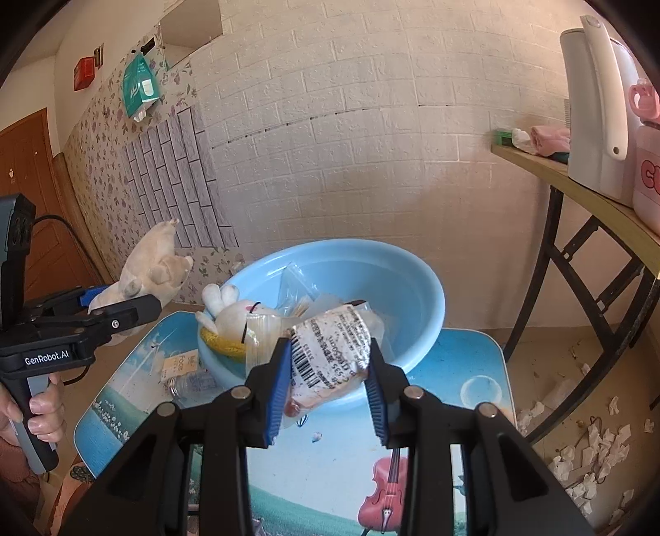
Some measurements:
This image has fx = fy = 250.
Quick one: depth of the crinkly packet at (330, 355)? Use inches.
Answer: 4.0in, roughly.
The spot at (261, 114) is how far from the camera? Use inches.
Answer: It's about 24.7in away.
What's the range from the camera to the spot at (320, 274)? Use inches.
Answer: Roughly 14.2in.
